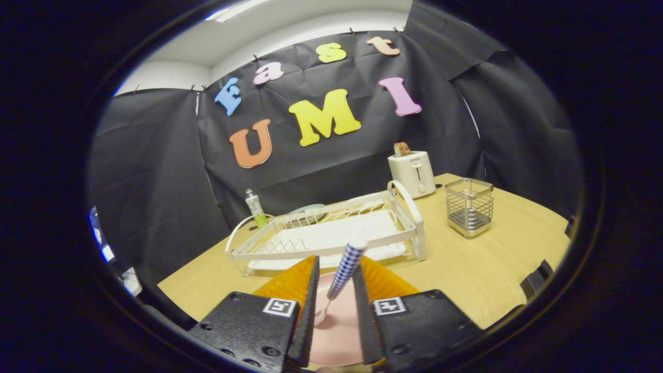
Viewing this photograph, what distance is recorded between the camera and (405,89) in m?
0.73

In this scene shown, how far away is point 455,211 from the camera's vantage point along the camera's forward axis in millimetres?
274

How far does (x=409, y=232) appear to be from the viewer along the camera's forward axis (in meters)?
0.23

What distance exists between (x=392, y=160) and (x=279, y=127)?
0.67 meters

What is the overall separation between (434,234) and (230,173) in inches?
43.50

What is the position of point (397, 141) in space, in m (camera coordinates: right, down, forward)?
(0.325, -0.299, 0.811)

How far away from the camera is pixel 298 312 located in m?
0.06

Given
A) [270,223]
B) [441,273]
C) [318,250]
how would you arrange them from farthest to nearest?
1. [270,223]
2. [318,250]
3. [441,273]

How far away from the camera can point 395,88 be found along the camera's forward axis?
741 mm

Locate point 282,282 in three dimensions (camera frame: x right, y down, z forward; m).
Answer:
(-0.037, 0.073, 0.094)

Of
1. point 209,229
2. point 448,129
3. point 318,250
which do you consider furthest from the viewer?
point 209,229

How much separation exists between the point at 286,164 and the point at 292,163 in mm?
35

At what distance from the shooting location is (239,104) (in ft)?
2.70

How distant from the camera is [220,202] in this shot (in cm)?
95.6

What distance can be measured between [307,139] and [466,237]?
0.86 meters

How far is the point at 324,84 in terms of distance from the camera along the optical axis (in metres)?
0.79

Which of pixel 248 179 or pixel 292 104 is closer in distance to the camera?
pixel 292 104

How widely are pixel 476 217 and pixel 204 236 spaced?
4.172 feet

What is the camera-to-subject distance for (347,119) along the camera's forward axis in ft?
2.71

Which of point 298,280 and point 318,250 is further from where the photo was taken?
point 318,250

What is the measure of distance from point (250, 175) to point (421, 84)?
1234 mm

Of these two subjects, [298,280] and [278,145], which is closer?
[298,280]

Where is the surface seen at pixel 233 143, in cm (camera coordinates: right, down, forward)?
(-65.9, -34.1, 88.1)
